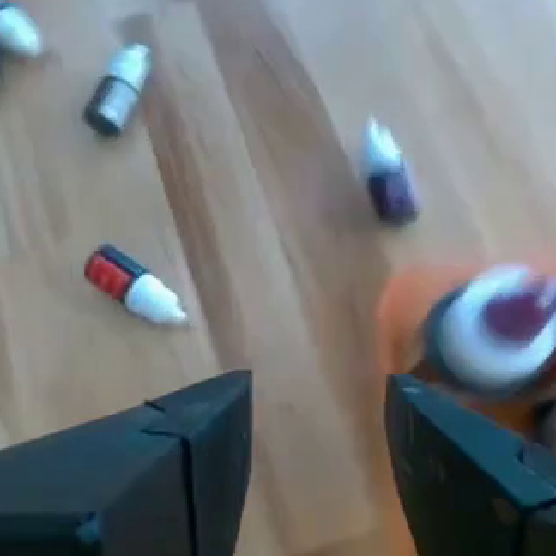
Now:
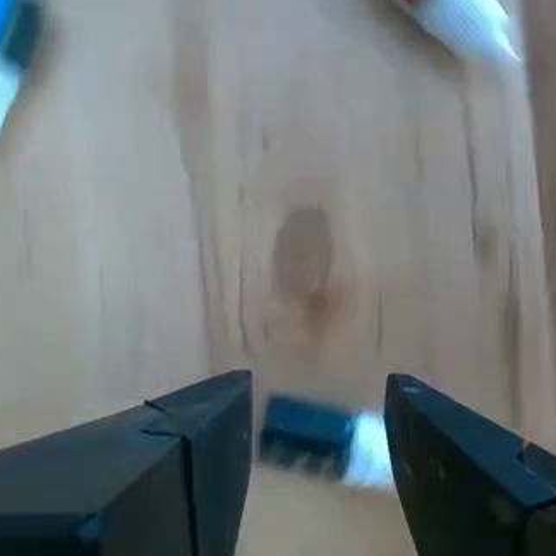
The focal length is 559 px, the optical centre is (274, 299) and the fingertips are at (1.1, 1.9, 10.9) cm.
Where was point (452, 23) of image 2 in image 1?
[143, 304]
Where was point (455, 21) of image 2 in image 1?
[145, 303]
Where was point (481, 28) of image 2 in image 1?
[160, 306]
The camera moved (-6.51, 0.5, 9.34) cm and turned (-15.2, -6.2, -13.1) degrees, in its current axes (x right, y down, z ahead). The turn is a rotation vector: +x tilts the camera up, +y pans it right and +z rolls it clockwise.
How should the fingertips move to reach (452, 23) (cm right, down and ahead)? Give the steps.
Match in image 1: (143, 304)
Lens distortion: small
Corrected for the turn = (143, 304) rotated by (15.2, 6.2, 13.1) degrees = (221, 131)
Shift in x = 221 − 452 = -231 px
Pixels from centre = 221 − 274 = -53 px
Depth = (focal length × move right − pixels from centre × move ahead) / shift = (559 × (-6.51) − (-53) × 9.34) / (-231) = (-3639.09 − (-495.02)) / (-231) = -3144.07 / (-231) = 13.6 cm
Right of the camera = (x − centre x) × depth / focal length = (452 − 274) × 13.6 / 559 = 4.3 cm
Down from the camera = (y − centre y) × depth / focal length = (23 − 299) × 13.6 / 559 = -6.7 cm
From the fingertips = (right, down, depth) − fingertips = (4.3, -6.7, 13.6) − (1.1, 1.9, 10.9) = (3.2, -8.6, 2.7) cm
Between the fingers? no
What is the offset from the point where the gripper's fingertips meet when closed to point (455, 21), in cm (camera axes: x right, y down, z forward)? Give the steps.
Match in image 1: (145, 303)
Lens distortion: small
Corrected for the turn = (145, 303) rotated by (15.2, 6.2, 13.1) degrees = (223, 130)
Shift in x = 223 − 455 = -232 px
Pixels from centre = 223 − 274 = -51 px
Depth = (focal length × move right − pixels from centre × move ahead) / shift = (559 × (-6.51) − (-51) × 9.34) / (-232) = (-3639.09 − (-476.34)) / (-232) = -3162.75 / (-232) = 13.6 cm
Right of the camera = (x − centre x) × depth / focal length = (455 − 274) × 13.6 / 559 = 4.4 cm
Down from the camera = (y − centre y) × depth / focal length = (21 − 299) × 13.6 / 559 = -6.8 cm
From the fingertips = (right, down, depth) − fingertips = (4.4, -6.8, 13.6) − (1.1, 1.9, 10.9) = (3.3, -8.7, 2.7) cm
Between the fingers? no
